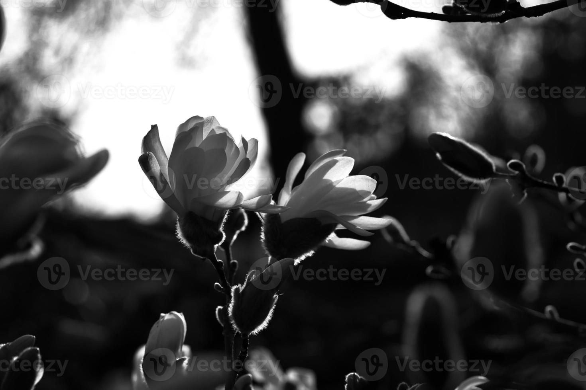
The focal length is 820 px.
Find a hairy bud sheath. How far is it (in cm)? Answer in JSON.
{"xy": [258, 297], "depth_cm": 31.9}
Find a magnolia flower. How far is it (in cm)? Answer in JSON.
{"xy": [201, 178], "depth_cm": 32.4}
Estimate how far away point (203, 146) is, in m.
0.322
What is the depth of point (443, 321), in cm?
44.4
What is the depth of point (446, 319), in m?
0.448
